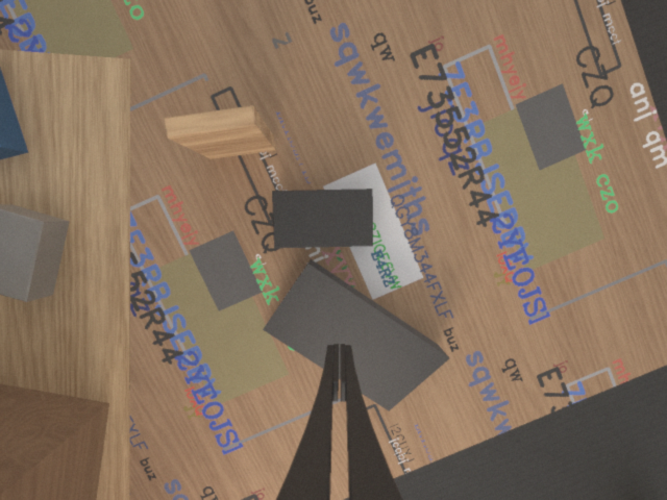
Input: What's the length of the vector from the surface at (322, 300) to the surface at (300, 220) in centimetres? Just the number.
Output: 6.1
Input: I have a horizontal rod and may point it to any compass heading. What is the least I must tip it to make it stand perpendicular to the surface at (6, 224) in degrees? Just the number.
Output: 90
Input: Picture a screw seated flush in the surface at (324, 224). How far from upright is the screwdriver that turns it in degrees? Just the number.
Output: 0
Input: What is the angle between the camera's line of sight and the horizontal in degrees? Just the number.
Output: 84
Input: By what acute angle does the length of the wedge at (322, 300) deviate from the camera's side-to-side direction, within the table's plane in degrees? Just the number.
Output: 34
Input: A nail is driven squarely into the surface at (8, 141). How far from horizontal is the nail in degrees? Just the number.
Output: 0
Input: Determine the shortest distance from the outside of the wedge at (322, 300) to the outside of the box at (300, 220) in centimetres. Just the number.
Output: 1.1
